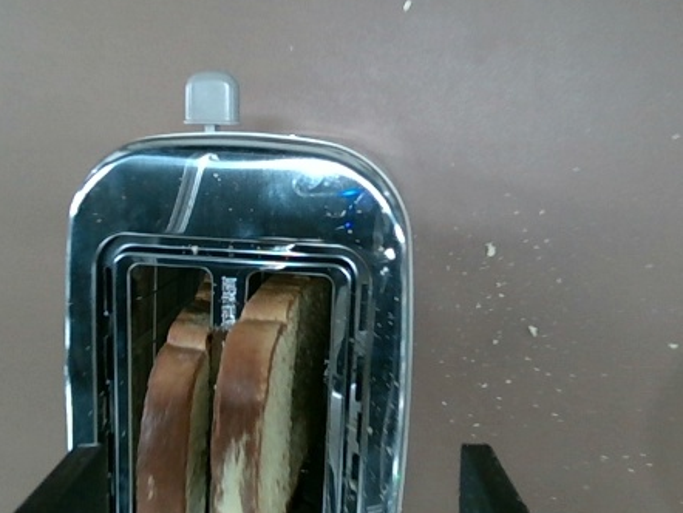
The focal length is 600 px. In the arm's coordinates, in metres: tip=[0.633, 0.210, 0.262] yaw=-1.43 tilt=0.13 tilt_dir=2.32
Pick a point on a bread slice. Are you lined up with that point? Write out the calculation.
Bread slice: pixel (268, 387)
Spot straight below the gripper: (326, 328)
Error right in the picture ≈ -0.016 m
Error up in the picture ≈ -0.003 m
Picture right, in the arm's axes = (cos(yaw), sin(yaw)) = (cos(-1.43), sin(-1.43)) = (0.140, -0.990)
Picture up, in the arm's axes = (-sin(yaw), cos(yaw)) = (0.990, 0.140)
Move = error right × picture right + error up × picture up = -0.016 × (0.140, -0.990) + (-0.003) × (0.990, 0.140) = (-0.005, 0.015) m
Goal = tip + move = (0.633, 0.210) + (-0.005, 0.015) = (0.628, 0.225) m
Distance to move = √((-0.005)² + 0.015²) = 0.016 m
Lined up (within 0.02 m)? 0.016 < 0.02, so yes
